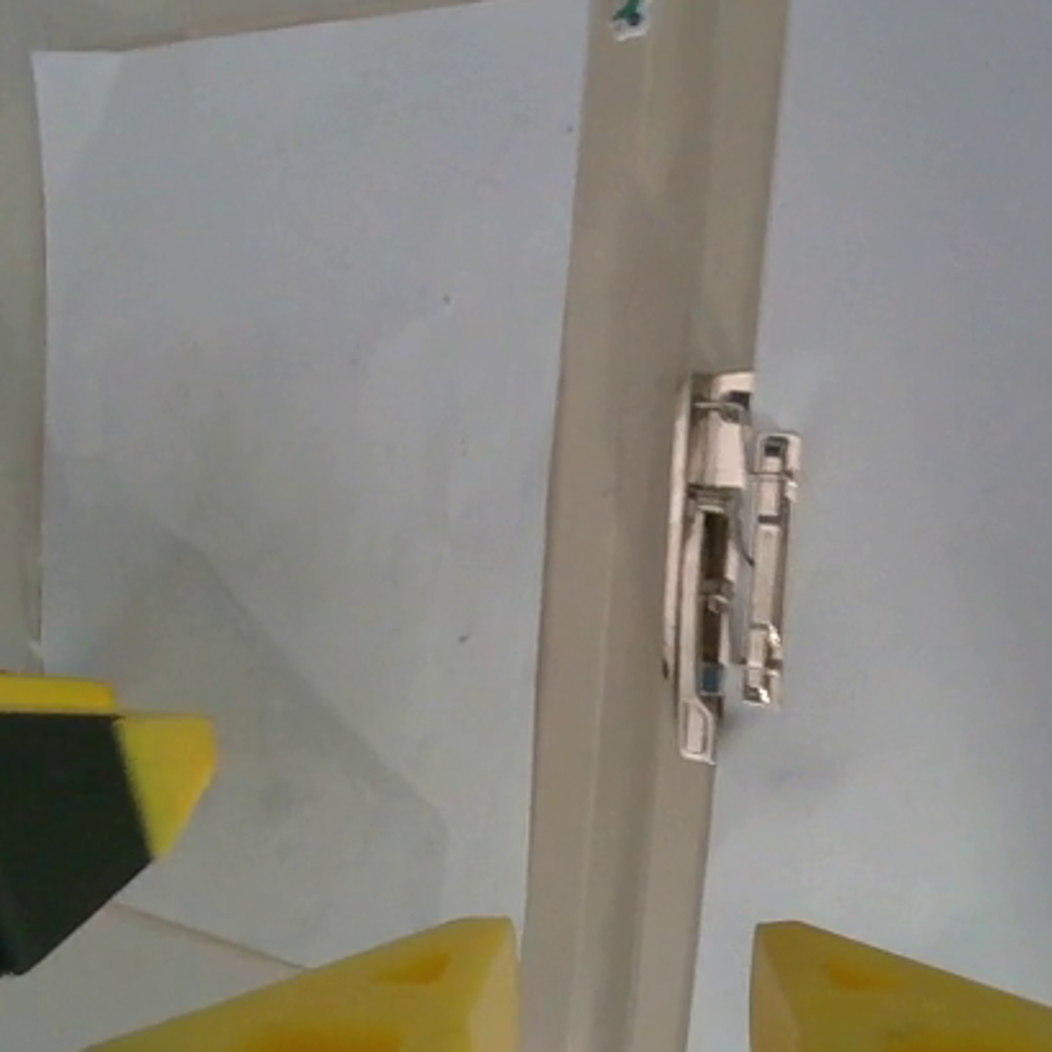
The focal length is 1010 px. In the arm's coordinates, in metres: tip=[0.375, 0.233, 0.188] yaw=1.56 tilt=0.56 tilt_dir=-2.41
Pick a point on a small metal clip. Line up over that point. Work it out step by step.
Small metal clip: pixel (735, 542)
Where the gripper would land: (901, 702)
Error right in the picture ~ -0.043 m
Error up in the picture ~ 0.040 m
Picture right, in the arm's axes = (cos(yaw), sin(yaw)) = (cos(1.56), sin(1.56)) = (0.011, 1.000)
Picture up, in the arm's axes = (-sin(yaw), cos(yaw)) = (-1.000, 0.011)
Move = error right * picture right + error up * picture up = -0.043 * (0.011, 1.000) + 0.040 * (-1.000, 0.011) = (-0.040, -0.043) m
New position = tip + move = (0.375, 0.233) + (-0.040, -0.043) = (0.335, 0.190) m
Distance to move = sqrt((-0.040)**2 + (-0.043)**2) = 0.059 m
Already lined up (within 0.02 m)? 0.059 >= 0.02, so no
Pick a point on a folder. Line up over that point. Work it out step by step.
Folder: pixel (627, 632)
Where the gripper would land: (901, 702)
Error right in the picture ~ -0.075 m
Error up in the picture ~ 0.015 m
Picture right, in the arm's axes = (cos(yaw), sin(yaw)) = (cos(1.56), sin(1.56)) = (0.011, 1.000)
Picture up, in the arm's axes = (-sin(yaw), cos(yaw)) = (-1.000, 0.011)
Move = error right * picture right + error up * picture up = -0.075 * (0.011, 1.000) + 0.015 * (-1.000, 0.011) = (-0.016, -0.075) m
New position = tip + move = (0.375, 0.233) + (-0.016, -0.075) = (0.359, 0.158) m
Distance to move = sqrt((-0.016)**2 + (-0.075)**2) = 0.077 m
Already lined up (within 0.02 m)? 0.077 >= 0.02, so no
